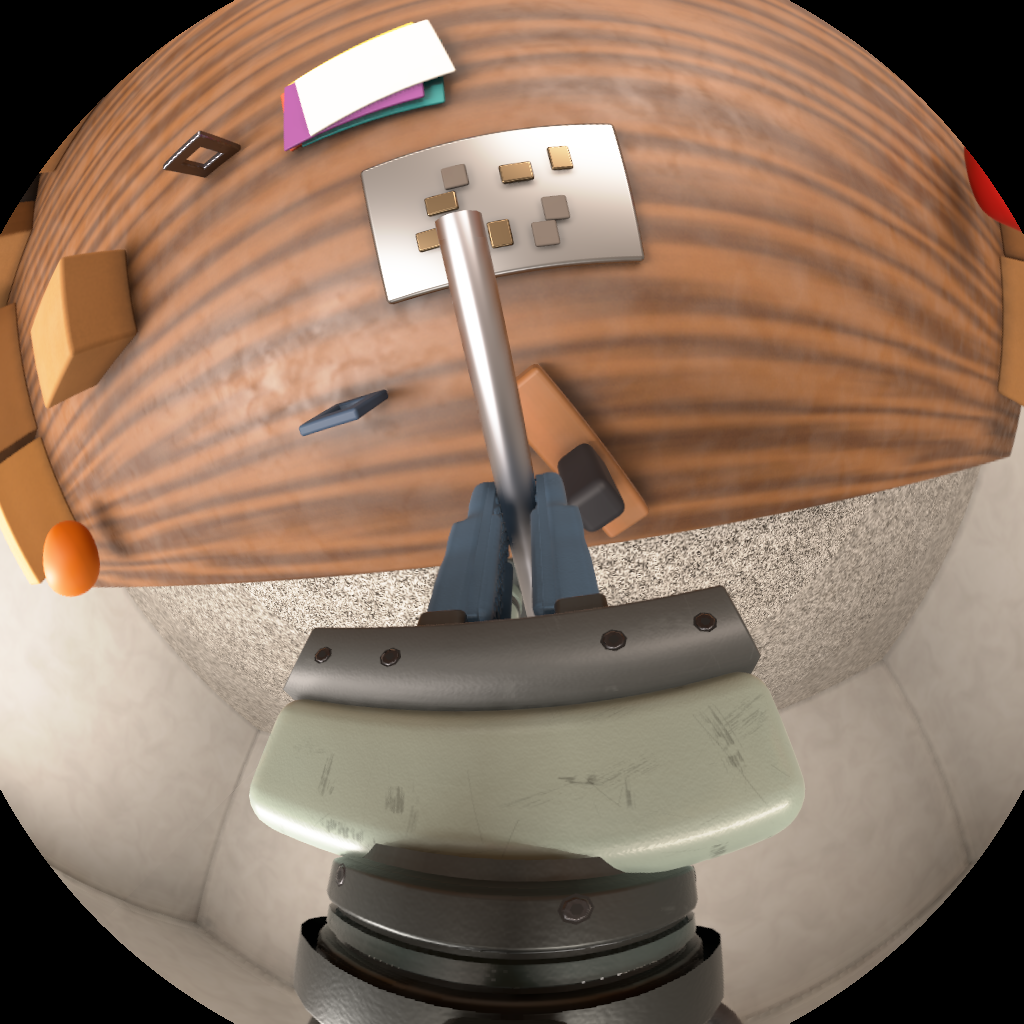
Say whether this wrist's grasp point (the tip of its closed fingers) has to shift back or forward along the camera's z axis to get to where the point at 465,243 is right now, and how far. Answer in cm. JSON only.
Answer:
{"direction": "back", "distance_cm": 6.7}

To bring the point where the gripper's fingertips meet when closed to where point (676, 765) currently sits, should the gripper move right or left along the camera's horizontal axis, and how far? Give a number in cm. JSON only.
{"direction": "right", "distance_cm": 1.8}

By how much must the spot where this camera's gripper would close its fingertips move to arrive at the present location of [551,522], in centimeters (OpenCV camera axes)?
(0.8, 0.6, -4.3)

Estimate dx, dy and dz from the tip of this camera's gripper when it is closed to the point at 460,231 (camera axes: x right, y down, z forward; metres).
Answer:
(-0.020, -0.084, -0.069)

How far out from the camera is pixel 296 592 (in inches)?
63.01

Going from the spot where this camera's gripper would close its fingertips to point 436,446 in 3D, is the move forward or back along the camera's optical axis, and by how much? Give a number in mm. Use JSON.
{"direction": "forward", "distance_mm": 174}

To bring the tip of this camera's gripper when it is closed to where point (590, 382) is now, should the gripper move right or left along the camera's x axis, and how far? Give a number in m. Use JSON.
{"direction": "right", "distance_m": 0.065}

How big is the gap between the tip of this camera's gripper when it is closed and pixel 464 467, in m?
0.196

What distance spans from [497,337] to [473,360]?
0.43 inches

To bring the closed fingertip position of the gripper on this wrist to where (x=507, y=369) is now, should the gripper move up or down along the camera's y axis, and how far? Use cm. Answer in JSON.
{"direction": "up", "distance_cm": 4.5}

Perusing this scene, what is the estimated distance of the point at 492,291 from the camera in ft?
0.319

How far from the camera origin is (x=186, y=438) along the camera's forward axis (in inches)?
12.49

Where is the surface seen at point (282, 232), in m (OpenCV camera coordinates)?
(-0.219, -0.267, 0.207)

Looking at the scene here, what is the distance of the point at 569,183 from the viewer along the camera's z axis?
0.189 meters

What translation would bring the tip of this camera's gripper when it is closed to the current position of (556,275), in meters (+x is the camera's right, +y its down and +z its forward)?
(0.032, -0.192, 0.089)

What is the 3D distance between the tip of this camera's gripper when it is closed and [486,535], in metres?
0.044

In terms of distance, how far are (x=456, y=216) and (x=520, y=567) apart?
0.454 ft

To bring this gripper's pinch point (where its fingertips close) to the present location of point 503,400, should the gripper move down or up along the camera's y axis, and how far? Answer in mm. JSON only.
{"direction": "up", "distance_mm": 35}

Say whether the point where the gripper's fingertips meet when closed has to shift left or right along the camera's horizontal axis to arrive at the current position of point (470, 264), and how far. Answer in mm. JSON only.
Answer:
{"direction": "left", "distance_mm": 17}

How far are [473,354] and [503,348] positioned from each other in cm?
1.0
